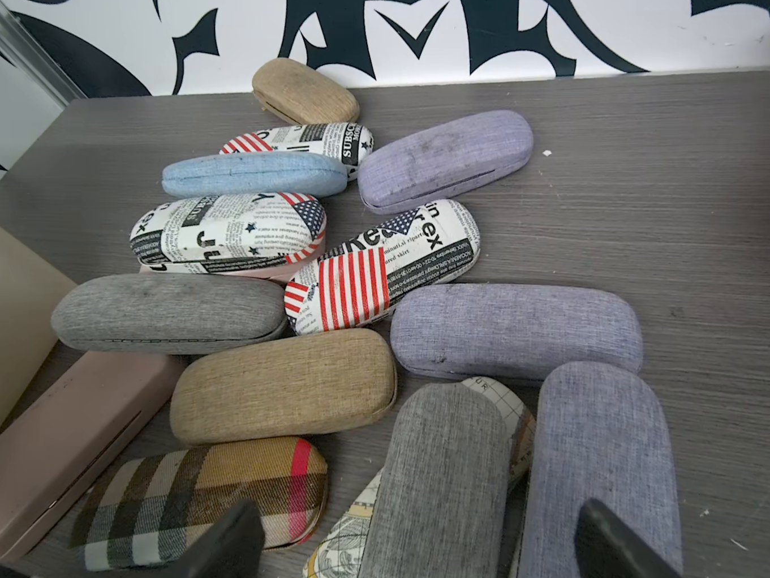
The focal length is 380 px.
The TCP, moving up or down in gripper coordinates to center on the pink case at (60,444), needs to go 4.5 inches down.
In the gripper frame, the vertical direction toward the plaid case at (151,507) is down.
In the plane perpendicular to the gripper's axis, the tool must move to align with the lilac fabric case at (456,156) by 1.0 inches to the right and 1.8 inches up.
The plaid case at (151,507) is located 8.5 inches from the end effector's fingertips.
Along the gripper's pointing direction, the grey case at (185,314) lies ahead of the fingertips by 6.8 inches.
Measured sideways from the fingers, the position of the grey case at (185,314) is 6.7 inches to the left.
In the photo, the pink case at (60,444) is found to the left of the gripper.
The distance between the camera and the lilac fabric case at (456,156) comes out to 12.6 inches.
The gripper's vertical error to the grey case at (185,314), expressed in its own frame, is 1.6 inches down.
